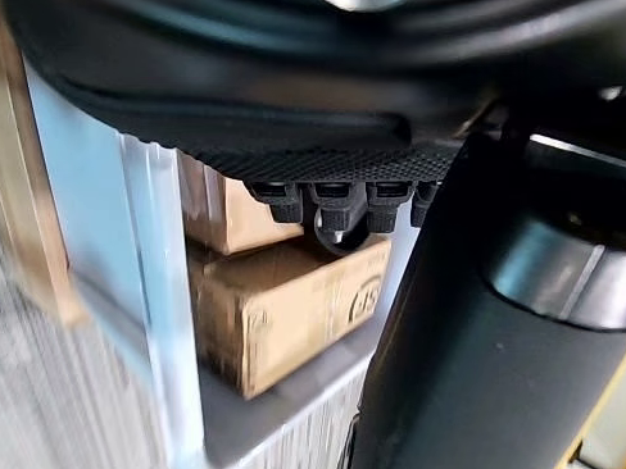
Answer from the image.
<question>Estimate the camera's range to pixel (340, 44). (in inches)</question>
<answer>The range from the camera to pixel (340, 44) is 1.7 in.</answer>
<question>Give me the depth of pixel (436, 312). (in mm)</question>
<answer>From the viewpoint of this photo, pixel (436, 312) is 56 mm away.</answer>
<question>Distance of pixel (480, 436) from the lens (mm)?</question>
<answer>Pixel (480, 436) is at a depth of 59 mm.</answer>
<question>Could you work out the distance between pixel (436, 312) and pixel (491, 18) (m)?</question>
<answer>The direct distance between pixel (436, 312) and pixel (491, 18) works out to 0.038 m.</answer>
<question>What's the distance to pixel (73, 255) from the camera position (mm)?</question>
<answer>Pixel (73, 255) has a depth from the camera of 518 mm.</answer>
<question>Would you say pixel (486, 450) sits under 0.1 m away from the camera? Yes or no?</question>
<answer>Yes</answer>
